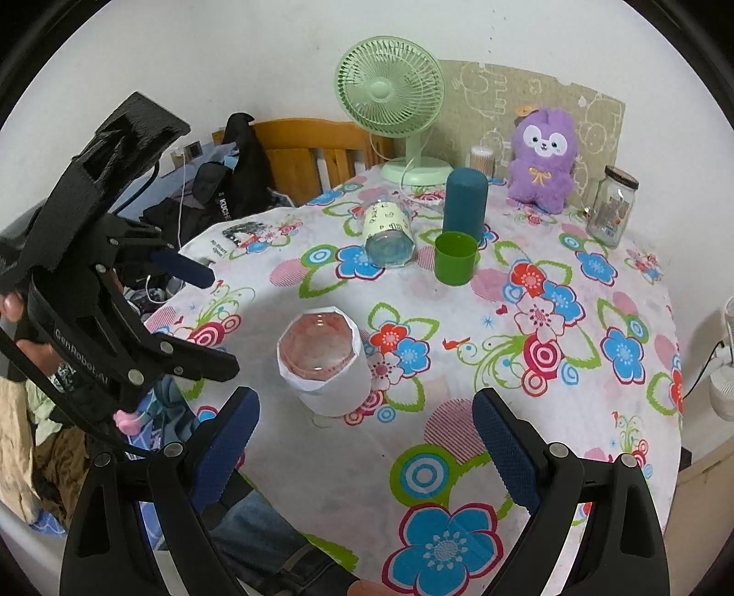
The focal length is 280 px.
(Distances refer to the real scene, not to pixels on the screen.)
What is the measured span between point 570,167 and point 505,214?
18.8cm

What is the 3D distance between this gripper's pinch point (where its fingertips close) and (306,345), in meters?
0.085

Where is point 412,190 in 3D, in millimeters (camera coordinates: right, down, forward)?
(96, -251, 532)

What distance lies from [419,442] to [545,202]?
1.637 ft

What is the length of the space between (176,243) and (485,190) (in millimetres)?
1011

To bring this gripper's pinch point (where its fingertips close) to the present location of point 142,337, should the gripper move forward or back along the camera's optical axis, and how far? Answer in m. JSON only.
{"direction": "back", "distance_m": 0.030}

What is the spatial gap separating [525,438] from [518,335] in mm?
228

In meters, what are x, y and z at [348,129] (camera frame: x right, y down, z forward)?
(-0.048, -0.518, 0.672)

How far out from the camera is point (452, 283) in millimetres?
329

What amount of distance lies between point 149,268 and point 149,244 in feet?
0.056

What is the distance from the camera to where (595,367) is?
22.7 cm

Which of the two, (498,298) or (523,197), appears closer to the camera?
(498,298)

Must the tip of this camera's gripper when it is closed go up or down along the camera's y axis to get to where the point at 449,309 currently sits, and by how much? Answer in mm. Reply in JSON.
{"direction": "up", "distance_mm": 40}

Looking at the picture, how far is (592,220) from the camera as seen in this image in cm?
37.8

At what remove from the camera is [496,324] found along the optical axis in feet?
0.932

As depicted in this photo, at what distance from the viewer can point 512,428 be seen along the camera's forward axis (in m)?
0.080

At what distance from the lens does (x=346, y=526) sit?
16.8cm

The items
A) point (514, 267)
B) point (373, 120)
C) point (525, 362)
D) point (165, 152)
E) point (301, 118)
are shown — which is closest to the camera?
point (525, 362)

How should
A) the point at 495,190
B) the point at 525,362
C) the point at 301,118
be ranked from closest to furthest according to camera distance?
the point at 525,362
the point at 495,190
the point at 301,118

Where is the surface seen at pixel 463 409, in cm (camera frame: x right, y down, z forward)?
(8.5, 8.4, 22.6)

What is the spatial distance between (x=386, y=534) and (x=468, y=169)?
41.4cm

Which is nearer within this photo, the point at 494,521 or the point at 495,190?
the point at 494,521

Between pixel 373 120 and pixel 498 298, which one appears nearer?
pixel 498 298

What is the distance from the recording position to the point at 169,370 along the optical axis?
108mm

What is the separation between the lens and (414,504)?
0.579 feet

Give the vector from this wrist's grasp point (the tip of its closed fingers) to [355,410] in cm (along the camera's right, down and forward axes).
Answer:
(-1.0, 4.9, 10.8)

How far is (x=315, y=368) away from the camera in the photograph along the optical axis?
0.623 ft
